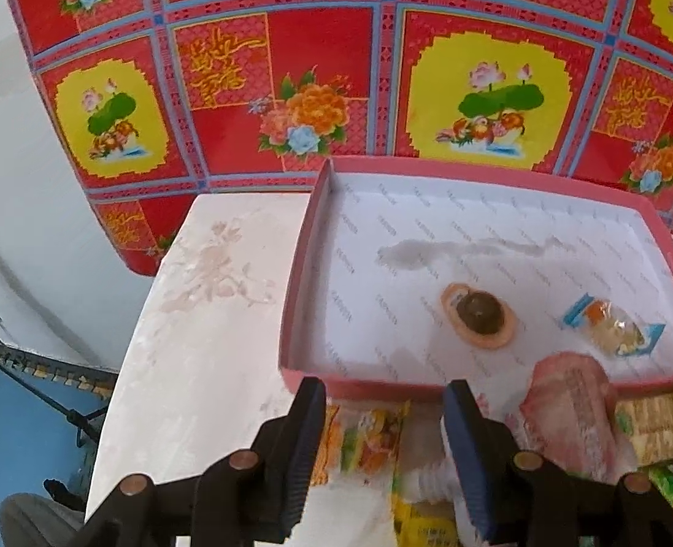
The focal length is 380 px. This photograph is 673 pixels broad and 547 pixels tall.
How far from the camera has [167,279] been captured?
24.2 cm

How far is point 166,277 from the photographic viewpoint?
0.243 metres

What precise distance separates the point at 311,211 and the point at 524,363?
16.1cm

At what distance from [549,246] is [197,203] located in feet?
0.921

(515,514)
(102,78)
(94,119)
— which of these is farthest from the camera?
(94,119)

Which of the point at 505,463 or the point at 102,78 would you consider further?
the point at 102,78

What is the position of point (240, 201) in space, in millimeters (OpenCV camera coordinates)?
(-77, -58, 291)

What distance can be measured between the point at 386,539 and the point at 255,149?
26.5 centimetres

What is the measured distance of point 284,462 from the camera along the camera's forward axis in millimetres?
77

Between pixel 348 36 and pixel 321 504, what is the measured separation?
259mm

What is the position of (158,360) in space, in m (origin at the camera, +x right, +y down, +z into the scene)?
(-0.108, 0.050, 0.203)

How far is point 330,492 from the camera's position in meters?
0.156

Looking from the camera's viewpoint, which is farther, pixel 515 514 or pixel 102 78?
pixel 102 78

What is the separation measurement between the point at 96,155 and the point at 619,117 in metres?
0.428

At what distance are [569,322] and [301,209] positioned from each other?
0.669 feet

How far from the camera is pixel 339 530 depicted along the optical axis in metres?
0.144

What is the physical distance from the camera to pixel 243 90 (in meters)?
0.231

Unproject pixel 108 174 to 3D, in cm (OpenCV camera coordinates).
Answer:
(-21.1, -9.1, 29.1)

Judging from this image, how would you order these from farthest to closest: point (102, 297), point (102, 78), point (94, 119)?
1. point (102, 297)
2. point (94, 119)
3. point (102, 78)

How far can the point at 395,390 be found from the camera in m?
0.162

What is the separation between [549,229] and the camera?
259 mm

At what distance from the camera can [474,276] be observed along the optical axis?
0.232 meters

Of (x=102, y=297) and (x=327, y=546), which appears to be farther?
(x=102, y=297)
